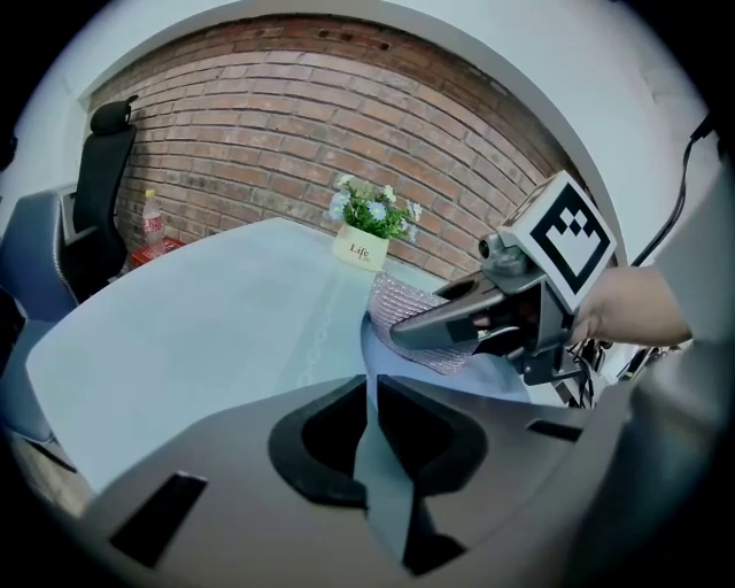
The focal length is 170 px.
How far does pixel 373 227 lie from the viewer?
0.332m

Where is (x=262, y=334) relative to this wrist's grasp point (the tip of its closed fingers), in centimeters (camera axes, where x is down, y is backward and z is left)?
(-1.5, -3.5, 10.7)

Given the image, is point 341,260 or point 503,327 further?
point 341,260

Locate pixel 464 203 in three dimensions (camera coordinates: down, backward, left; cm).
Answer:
(-27.8, -46.1, -29.7)

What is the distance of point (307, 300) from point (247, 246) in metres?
0.169

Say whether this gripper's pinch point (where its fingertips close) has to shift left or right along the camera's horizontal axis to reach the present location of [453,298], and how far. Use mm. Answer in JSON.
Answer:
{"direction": "right", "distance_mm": 81}

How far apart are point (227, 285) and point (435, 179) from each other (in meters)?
0.548

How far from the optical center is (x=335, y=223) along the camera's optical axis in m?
0.495

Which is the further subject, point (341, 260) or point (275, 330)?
point (341, 260)

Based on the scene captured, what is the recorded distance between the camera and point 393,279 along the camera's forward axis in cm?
15.7

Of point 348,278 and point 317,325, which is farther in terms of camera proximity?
point 348,278

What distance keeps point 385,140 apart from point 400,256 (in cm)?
34.7

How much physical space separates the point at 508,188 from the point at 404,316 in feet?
2.033

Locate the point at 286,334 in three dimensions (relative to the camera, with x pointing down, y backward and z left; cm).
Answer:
(4.1, -15.8, 8.0)

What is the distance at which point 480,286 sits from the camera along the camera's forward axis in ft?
0.422

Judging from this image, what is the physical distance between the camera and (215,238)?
238mm

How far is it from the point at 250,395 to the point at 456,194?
2.028 feet

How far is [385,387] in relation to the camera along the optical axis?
0.308 feet

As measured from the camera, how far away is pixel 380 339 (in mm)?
174

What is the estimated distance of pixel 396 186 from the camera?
0.444 metres

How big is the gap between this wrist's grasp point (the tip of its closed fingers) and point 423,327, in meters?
0.050

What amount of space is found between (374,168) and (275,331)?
480 mm

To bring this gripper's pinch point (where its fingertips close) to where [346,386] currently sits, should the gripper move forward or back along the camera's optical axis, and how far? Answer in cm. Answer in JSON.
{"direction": "back", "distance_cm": 2.0}

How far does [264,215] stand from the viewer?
473mm

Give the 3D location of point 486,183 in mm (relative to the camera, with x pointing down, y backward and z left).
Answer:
(-344, -424, -367)

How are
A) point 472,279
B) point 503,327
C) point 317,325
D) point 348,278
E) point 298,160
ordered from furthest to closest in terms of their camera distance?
1. point 298,160
2. point 348,278
3. point 317,325
4. point 472,279
5. point 503,327

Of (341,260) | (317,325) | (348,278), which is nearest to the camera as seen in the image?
(317,325)
